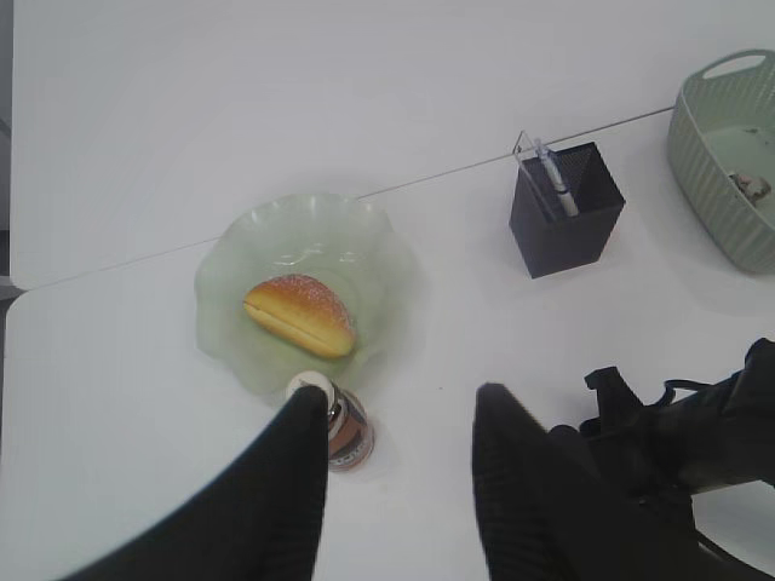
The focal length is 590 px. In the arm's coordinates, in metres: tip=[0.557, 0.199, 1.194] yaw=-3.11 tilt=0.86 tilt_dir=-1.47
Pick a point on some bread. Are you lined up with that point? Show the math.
Bread: pixel (299, 315)
Going straight down, the gripper lands at: (433, 550)
Gap right in the image: about -0.117 m
Gap up in the image: about 0.191 m
Image right, in the arm's axes = (cos(yaw), sin(yaw)) = (cos(-3.11), sin(-3.11)) = (-1.000, -0.032)
Image up, in the arm's axes = (-sin(yaw), cos(yaw)) = (0.032, -1.000)
Move = gap right * image right + gap up * image up = -0.117 * (-1.000, -0.032) + 0.191 * (0.032, -1.000) = (0.123, -0.187) m
Target = tip + move = (0.557, 0.199) + (0.123, -0.187) = (0.680, 0.012) m
Length of the move = sqrt(0.123^2 + (-0.187)^2) = 0.224 m
Lined up (within 0.02 m)? 0.224 >= 0.02, so no
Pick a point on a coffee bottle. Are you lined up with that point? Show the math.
Coffee bottle: pixel (339, 426)
Going straight down, the gripper lands at: (433, 550)
Gap right in the image: about -0.066 m
Gap up in the image: about 0.076 m
Image right, in the arm's axes = (cos(yaw), sin(yaw)) = (cos(-3.11), sin(-3.11)) = (-1.000, -0.032)
Image up, in the arm's axes = (-sin(yaw), cos(yaw)) = (0.032, -1.000)
Move = gap right * image right + gap up * image up = -0.066 * (-1.000, -0.032) + 0.076 * (0.032, -1.000) = (0.068, -0.074) m
Target = tip + move = (0.557, 0.199) + (0.068, -0.074) = (0.625, 0.125) m
Length of the move = sqrt(0.068^2 + (-0.074)^2) = 0.100 m
Lined up (within 0.02 m)? 0.100 >= 0.02, so no
